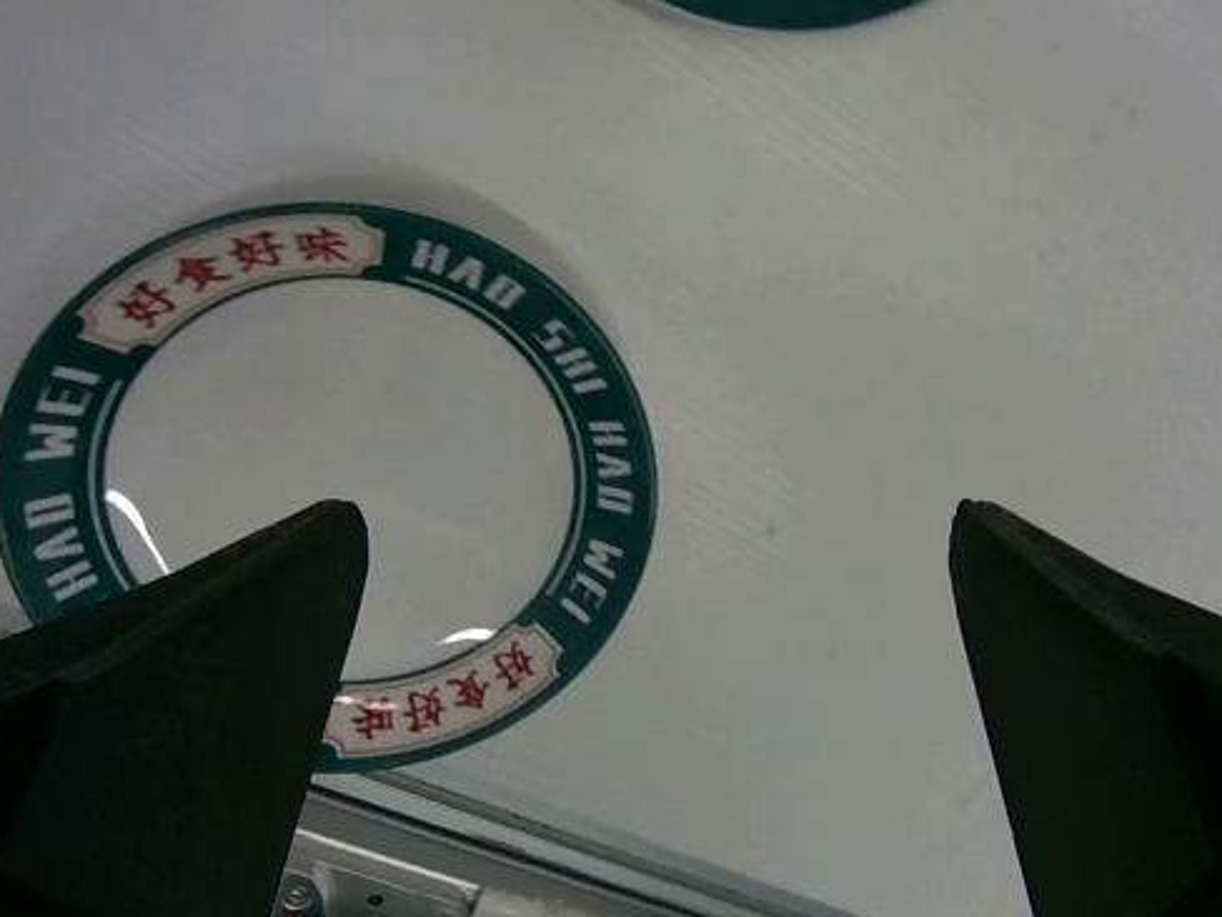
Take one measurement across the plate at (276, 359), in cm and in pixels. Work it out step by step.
Actual span ≈ 19.7 cm
Opposite edges: (52, 321), (623, 614)
Span in pixels = √((623 − 52)² + (614 − 321)²) = 642 px
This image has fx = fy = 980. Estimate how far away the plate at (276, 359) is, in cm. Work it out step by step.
Distance from the camera = focal length × actual span / span in pixels = 980 × 19.7 / 642 = 30.1 cm
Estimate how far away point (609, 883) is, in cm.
41.7
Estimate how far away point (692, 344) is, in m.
0.339
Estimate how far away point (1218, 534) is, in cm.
42.6
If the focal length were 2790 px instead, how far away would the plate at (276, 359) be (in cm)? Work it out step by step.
Distance from the camera = focal length × actual span / span in pixels = 2790 × 19.7 / 642 = 85.6 cm
